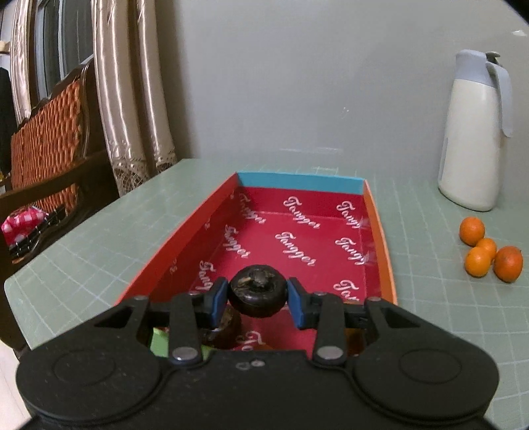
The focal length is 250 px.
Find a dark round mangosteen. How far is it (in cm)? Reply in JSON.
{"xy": [258, 294], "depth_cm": 12.6}
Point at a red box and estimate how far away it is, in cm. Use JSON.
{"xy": [298, 232], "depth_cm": 27.8}
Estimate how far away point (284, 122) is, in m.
0.506
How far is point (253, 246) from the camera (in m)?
0.262
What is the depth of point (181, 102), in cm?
57.7
